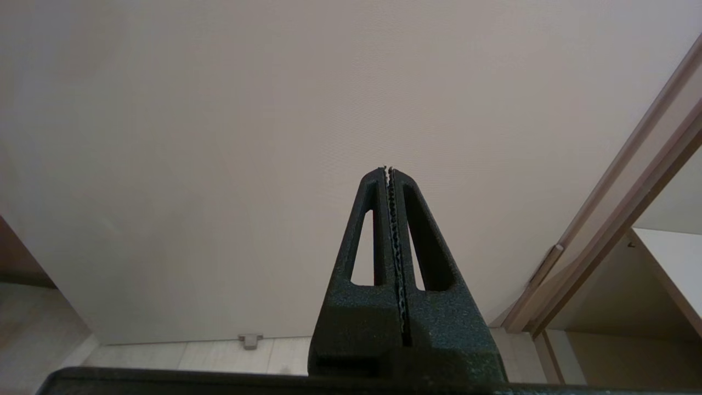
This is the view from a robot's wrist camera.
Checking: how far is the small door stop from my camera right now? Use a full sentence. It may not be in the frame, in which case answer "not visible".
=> In camera coordinates, the small door stop has a depth of 772 mm.
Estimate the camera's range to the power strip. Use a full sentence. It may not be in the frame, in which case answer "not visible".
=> not visible
